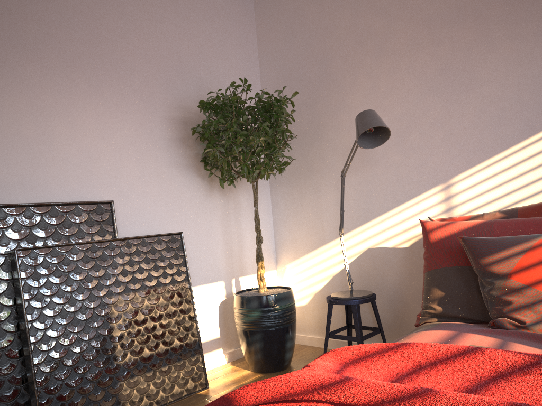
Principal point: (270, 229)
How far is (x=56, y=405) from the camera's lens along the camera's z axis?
2340mm

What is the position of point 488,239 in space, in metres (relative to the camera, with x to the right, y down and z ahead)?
(0.98, 0.05, 2.12)

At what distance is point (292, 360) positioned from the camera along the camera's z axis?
3.43 meters

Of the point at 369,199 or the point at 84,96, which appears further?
the point at 369,199

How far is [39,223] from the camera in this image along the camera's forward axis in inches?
98.3

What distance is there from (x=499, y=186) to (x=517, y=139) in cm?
28

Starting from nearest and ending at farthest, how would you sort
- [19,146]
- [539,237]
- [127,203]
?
[539,237], [19,146], [127,203]

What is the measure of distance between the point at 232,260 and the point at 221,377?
88 centimetres

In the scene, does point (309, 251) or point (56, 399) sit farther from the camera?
point (309, 251)

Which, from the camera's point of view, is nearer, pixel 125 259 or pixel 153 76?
pixel 125 259

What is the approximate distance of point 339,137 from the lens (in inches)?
136

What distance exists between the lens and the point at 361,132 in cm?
254

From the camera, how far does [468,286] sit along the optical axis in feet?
7.09

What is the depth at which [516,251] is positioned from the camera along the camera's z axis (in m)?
2.01

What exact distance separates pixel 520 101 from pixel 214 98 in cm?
181

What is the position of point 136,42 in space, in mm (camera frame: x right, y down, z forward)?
(-884, -1228, 3087)

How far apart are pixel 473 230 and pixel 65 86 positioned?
93.9 inches

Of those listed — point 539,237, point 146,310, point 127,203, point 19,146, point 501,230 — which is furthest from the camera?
point 127,203

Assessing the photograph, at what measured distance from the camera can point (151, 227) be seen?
10.2 feet

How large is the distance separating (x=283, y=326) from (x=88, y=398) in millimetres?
1275

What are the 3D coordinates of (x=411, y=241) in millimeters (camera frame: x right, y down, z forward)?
(941, 88, 3138)

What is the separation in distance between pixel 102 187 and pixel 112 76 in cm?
71

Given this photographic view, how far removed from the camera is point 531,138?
261cm
